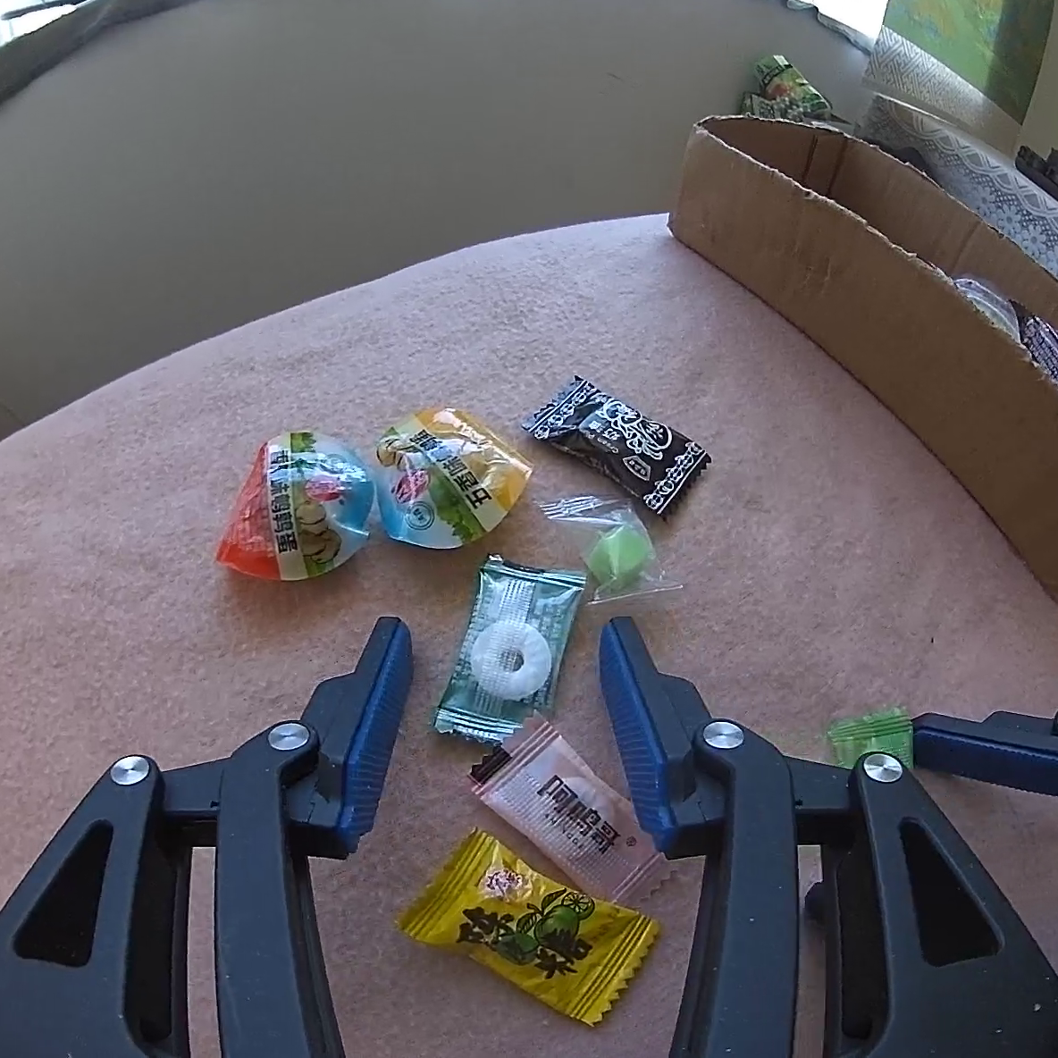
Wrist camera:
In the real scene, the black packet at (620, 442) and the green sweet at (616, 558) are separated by 40 mm, point to point.
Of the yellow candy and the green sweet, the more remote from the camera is the green sweet.
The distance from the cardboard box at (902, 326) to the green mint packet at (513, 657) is 173 mm.
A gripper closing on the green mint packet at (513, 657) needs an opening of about 22 mm.
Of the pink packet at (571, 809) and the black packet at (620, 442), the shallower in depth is the pink packet.
